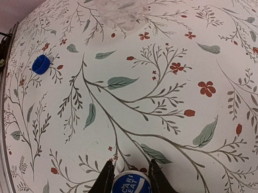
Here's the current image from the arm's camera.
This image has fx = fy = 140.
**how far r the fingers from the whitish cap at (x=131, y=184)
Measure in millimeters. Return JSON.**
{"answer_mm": 18}

